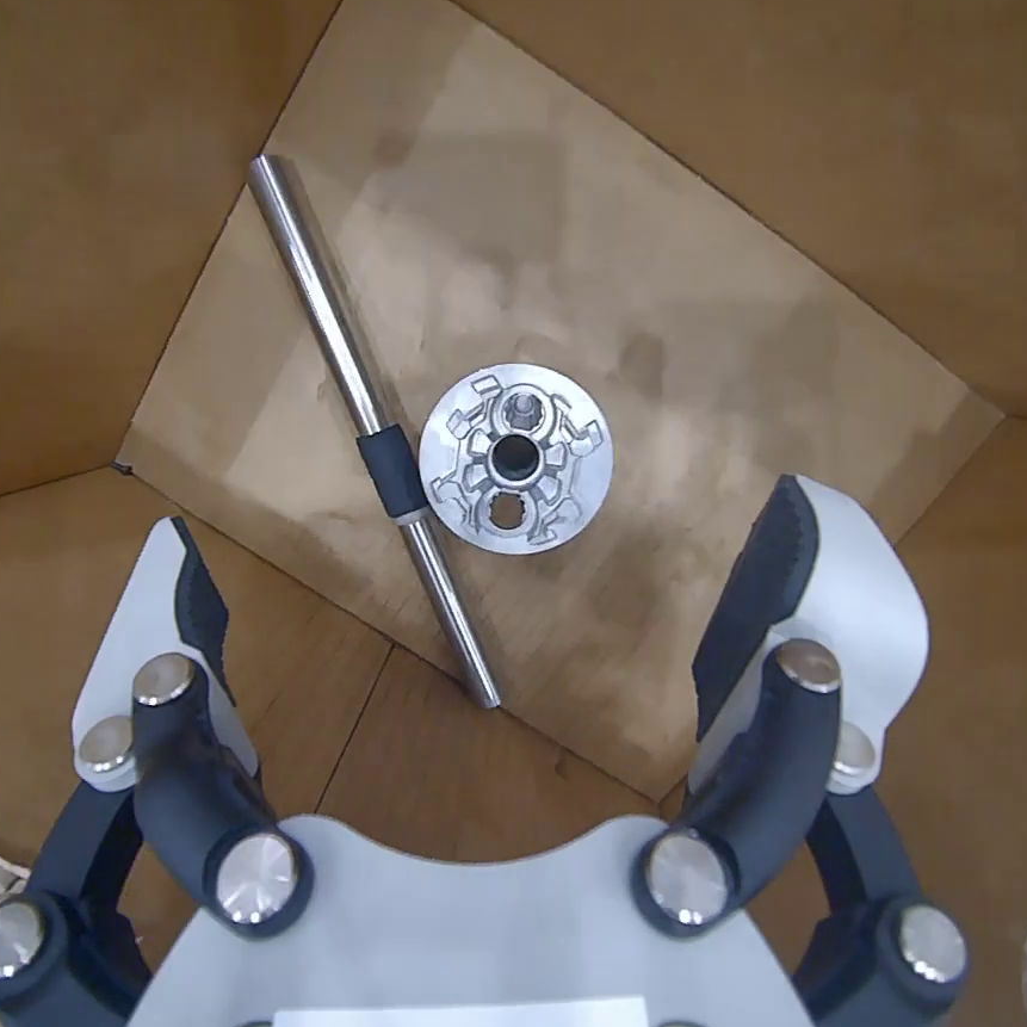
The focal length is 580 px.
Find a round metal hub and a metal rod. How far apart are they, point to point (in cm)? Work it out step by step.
Round metal hub: at (513, 444), depth ≈ 18.7 cm
Metal rod: at (274, 185), depth ≈ 20.4 cm
Difference across the image ≈ 12.9 cm
Depth difference = 20.4 − 18.7 = 1.7 cm
Straight-line distance = √(difference across the image² + depth difference²) = √(12.9² + 1.7²) = 13.0 cm
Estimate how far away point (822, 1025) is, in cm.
6.4
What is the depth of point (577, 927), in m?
0.062
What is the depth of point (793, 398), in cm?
22.3
